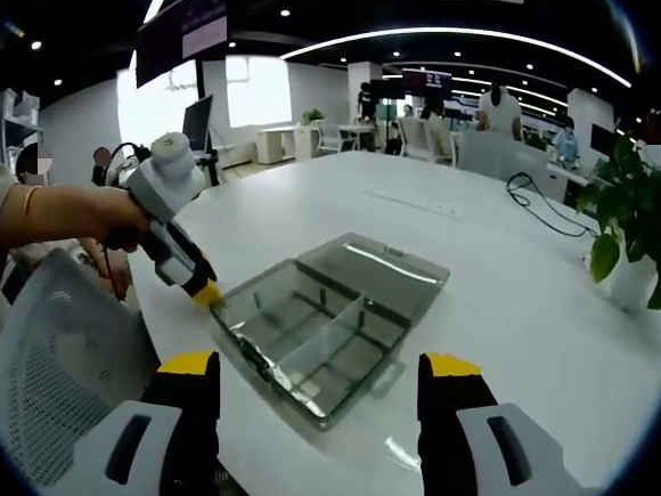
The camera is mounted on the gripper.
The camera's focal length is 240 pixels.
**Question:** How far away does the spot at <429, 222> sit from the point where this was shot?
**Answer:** 47.0 cm.

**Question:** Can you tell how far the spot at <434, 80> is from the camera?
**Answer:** 205.1 cm.

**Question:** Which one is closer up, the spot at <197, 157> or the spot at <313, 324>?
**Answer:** The spot at <313, 324>.

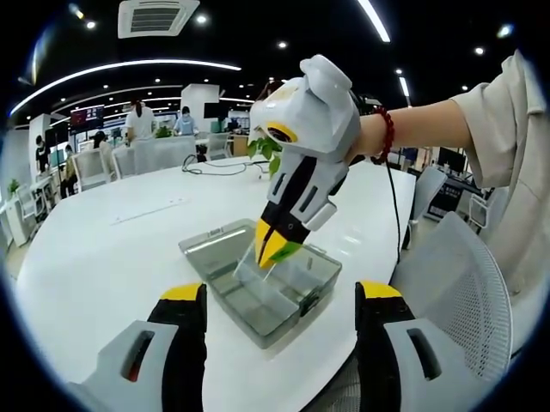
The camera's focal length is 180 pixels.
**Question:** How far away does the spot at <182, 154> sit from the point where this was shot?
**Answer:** 106.8 cm.

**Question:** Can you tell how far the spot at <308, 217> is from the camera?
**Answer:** 15.7 cm.

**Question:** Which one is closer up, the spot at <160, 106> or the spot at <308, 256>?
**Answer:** The spot at <308, 256>.

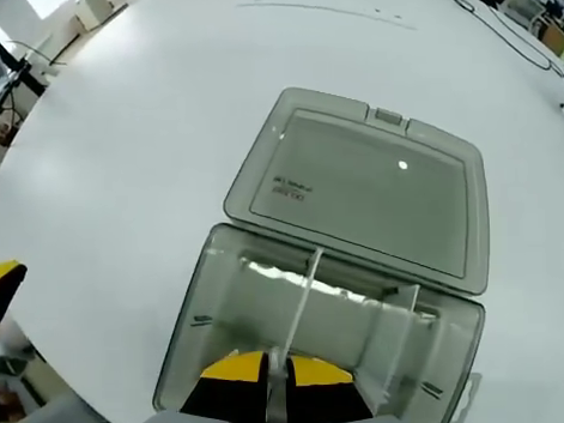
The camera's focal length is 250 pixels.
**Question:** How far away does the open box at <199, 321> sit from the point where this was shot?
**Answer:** 13.3 cm.

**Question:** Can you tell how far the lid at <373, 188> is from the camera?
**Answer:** 15.2 cm.

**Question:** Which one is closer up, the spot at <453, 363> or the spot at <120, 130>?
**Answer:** The spot at <453, 363>.

